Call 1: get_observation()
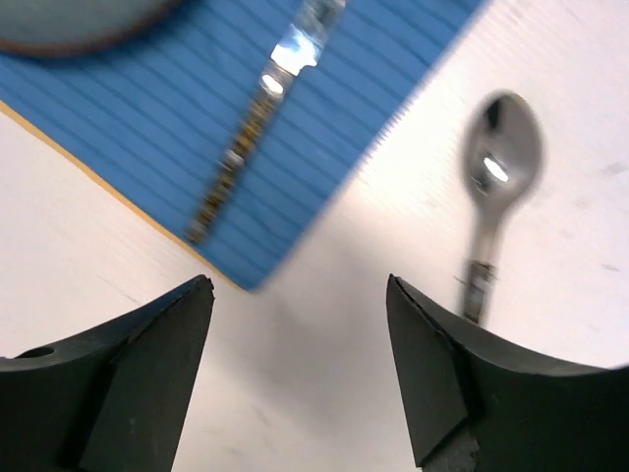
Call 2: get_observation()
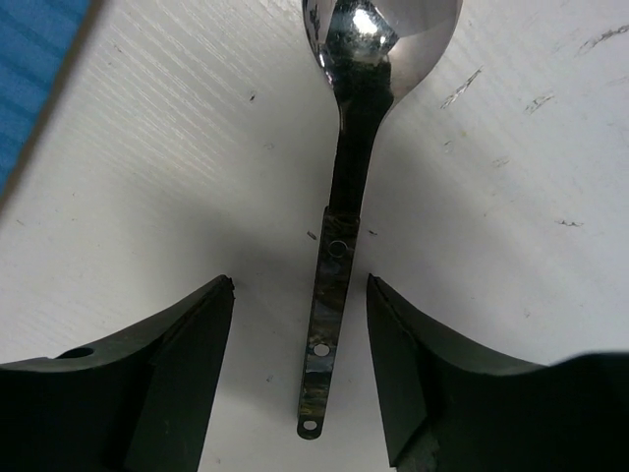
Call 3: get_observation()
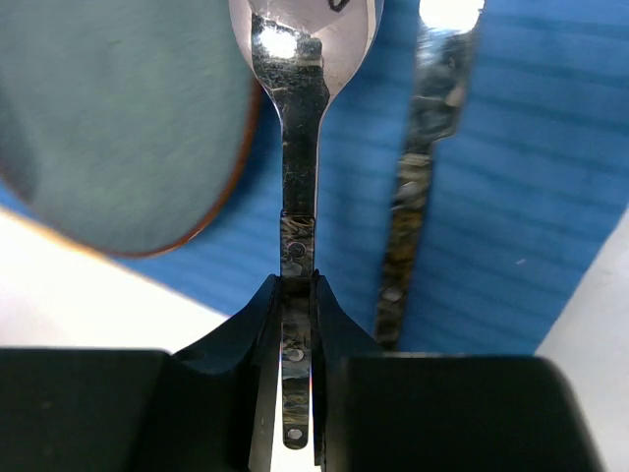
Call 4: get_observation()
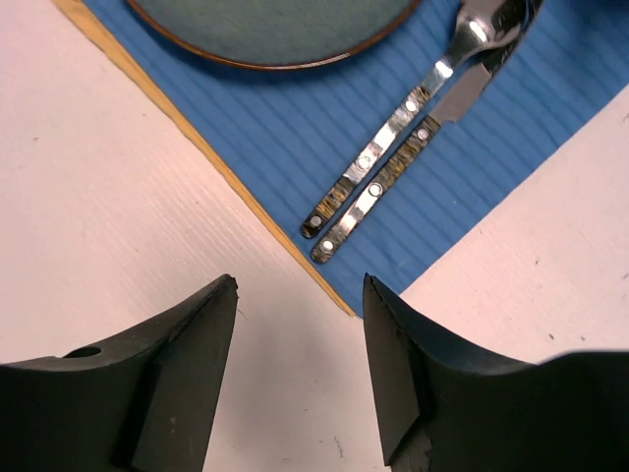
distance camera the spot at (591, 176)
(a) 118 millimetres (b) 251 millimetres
b
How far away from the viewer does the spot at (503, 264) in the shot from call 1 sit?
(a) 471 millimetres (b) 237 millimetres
b
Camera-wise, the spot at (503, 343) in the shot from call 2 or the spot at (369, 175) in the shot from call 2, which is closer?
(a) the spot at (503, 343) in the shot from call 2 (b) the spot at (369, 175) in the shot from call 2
b
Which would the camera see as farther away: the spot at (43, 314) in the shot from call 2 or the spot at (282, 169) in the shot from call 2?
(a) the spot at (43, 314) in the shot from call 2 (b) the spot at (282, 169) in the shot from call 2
a
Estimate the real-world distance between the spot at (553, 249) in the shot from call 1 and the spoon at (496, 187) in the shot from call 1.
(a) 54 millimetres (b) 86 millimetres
a
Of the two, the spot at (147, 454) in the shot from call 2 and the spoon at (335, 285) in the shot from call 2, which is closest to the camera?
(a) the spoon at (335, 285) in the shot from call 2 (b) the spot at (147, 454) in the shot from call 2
b
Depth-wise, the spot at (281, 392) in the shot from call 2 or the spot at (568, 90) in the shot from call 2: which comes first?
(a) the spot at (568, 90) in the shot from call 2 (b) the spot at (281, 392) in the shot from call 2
a
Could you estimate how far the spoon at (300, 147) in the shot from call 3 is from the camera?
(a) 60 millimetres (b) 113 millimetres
b
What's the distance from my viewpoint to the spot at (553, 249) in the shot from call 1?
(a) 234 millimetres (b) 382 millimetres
a
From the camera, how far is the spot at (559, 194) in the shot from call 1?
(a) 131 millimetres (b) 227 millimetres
b
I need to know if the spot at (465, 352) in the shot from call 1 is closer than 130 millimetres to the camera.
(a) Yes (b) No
a
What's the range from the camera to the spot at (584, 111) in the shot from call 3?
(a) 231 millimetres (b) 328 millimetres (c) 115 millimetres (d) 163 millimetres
c
